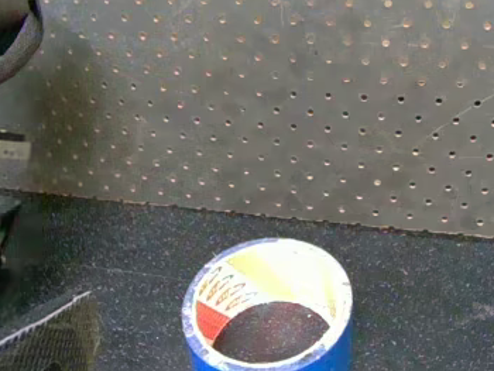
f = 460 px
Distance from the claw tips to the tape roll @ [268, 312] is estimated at 21 centimeters.
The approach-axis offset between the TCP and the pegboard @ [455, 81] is 23 centimeters.
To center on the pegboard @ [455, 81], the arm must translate right.
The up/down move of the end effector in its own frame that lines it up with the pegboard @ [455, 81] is 3 centimeters down.
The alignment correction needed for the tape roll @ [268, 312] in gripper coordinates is 3 centimeters to the left and 15 centimeters down.
